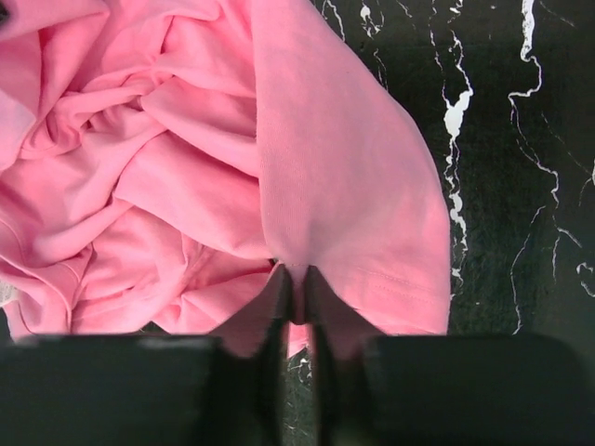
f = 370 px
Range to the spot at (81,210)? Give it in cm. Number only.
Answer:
25.7
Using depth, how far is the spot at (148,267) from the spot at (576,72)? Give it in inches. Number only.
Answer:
11.9
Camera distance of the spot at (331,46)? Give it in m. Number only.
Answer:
0.186
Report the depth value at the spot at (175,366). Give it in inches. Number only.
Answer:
1.3
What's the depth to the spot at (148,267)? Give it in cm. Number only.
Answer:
27.0
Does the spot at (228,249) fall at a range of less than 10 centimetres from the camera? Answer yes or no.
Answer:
no
